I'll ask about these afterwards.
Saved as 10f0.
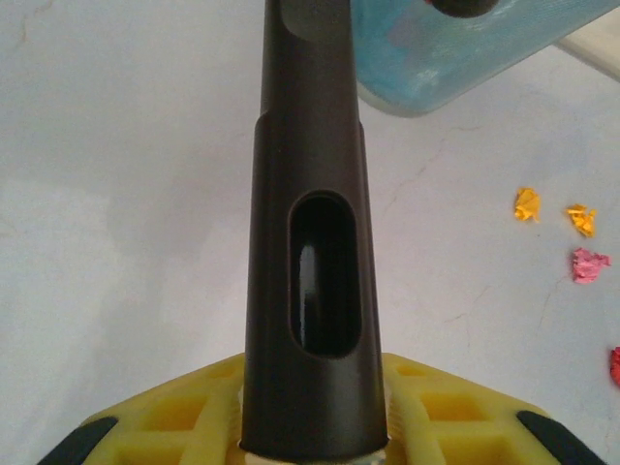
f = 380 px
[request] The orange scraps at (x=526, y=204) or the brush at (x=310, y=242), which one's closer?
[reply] brush
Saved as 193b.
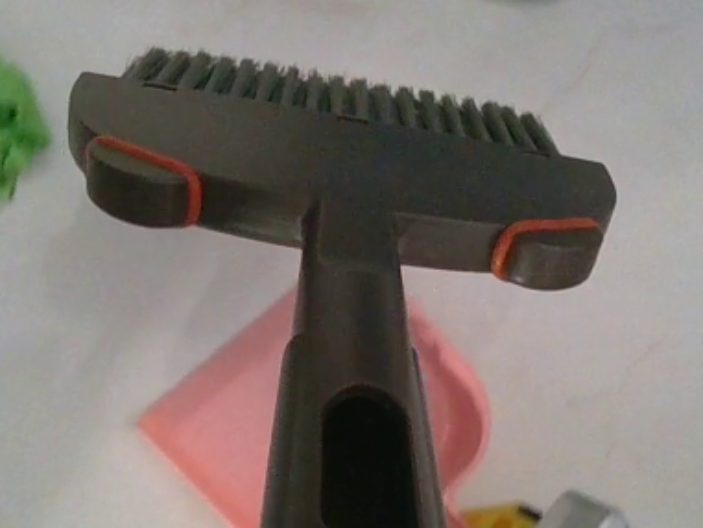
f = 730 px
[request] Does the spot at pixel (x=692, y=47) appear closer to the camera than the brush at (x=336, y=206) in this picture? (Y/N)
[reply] N
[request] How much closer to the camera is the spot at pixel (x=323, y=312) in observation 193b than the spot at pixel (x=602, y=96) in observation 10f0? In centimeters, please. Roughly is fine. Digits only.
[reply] 56
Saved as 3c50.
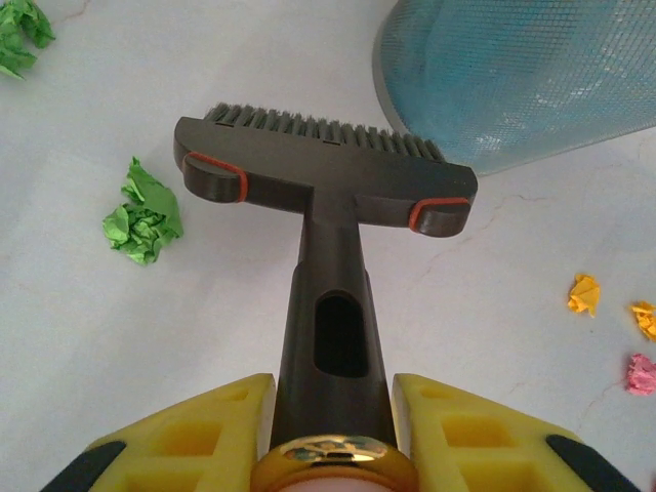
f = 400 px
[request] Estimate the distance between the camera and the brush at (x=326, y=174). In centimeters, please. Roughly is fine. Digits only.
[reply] 17
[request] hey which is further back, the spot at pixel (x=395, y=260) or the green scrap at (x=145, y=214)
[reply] spot at pixel (x=395, y=260)
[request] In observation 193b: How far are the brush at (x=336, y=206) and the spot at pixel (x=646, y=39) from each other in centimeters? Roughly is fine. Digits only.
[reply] 41
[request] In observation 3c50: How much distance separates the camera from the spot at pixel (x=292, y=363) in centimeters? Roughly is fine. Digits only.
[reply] 9
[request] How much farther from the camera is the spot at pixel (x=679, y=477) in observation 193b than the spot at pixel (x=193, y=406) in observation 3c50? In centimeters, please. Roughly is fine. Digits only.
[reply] 39
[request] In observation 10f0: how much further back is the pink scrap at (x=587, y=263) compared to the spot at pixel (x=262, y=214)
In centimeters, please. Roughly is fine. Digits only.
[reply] 46
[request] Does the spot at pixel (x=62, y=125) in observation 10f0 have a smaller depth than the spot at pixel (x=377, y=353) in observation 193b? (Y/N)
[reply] N
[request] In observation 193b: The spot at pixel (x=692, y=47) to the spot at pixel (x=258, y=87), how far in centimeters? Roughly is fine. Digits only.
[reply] 41
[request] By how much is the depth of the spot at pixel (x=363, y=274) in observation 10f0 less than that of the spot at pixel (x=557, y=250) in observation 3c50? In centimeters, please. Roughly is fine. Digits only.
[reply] 41
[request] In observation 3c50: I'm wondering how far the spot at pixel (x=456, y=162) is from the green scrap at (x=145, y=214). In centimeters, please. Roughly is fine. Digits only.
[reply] 29
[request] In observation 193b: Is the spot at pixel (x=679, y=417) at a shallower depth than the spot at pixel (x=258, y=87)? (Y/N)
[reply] N
